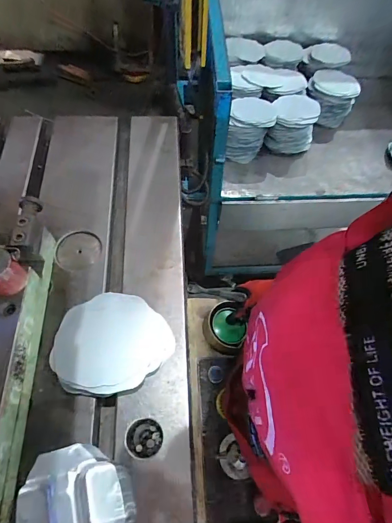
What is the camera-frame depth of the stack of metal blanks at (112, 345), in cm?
54.8
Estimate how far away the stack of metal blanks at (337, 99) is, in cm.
122.4
